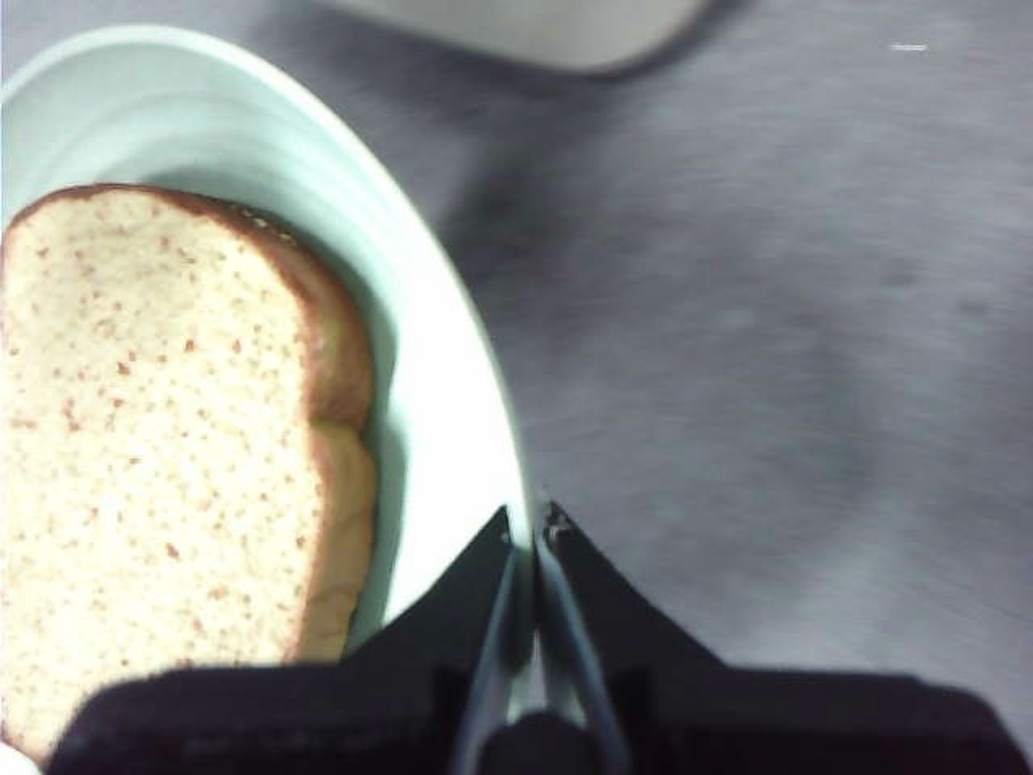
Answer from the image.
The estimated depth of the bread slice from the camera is 169 mm.
